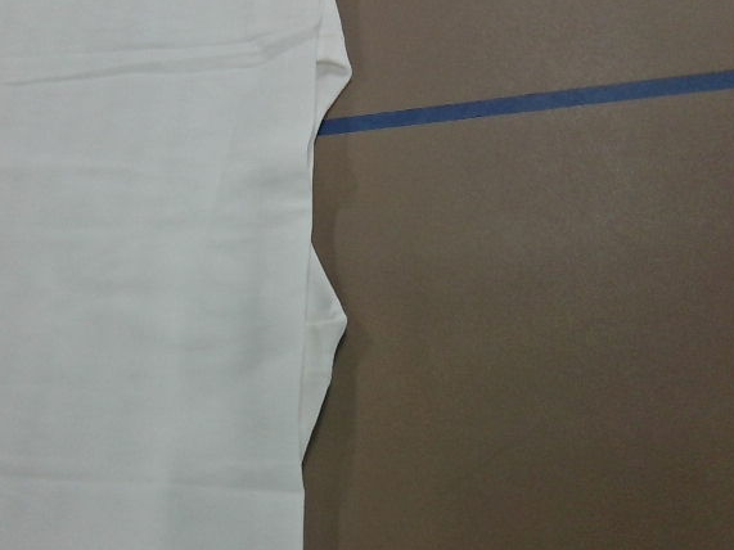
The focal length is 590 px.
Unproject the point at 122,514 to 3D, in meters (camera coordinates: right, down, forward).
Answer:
(-0.102, 0.100, 0.247)

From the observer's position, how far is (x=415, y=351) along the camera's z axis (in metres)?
0.252

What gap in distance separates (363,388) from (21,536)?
16.0 cm

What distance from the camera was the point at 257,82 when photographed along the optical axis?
1.078 ft

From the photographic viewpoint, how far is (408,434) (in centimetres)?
23.9

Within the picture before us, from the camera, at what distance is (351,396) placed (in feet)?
0.820

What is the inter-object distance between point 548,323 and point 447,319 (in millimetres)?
41

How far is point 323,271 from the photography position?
0.902 feet

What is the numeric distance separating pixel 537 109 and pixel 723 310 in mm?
123

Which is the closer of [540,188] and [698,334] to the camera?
[698,334]

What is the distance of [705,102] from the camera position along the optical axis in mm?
273

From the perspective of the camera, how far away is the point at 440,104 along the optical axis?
0.988 ft

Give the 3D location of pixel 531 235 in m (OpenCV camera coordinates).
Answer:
(0.073, -0.017, 0.263)

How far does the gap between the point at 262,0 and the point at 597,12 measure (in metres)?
0.189

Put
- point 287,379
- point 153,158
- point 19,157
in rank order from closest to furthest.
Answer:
point 287,379 < point 153,158 < point 19,157

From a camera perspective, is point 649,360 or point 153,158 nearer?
point 649,360

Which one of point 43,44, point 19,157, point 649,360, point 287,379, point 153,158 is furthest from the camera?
point 43,44

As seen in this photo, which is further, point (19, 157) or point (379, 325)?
point (19, 157)

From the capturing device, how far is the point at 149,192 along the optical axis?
1.022 ft

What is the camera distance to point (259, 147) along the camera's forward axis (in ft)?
1.012

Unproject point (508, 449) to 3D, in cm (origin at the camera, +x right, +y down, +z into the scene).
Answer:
(5.5, 6.7, 23.0)

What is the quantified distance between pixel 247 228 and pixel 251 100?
3.15 inches

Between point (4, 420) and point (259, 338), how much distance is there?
12.8cm
